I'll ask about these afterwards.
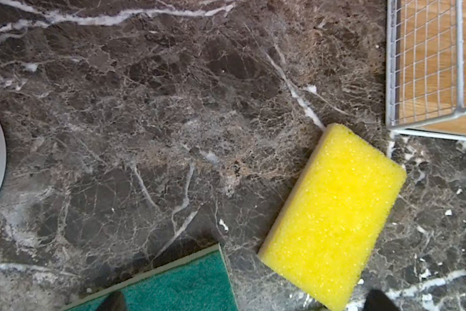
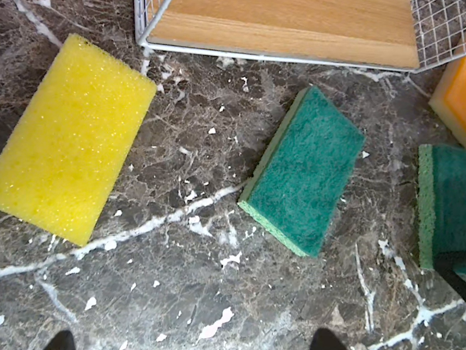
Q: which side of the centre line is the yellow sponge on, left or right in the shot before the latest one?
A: right
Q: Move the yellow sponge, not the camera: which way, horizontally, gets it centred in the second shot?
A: right
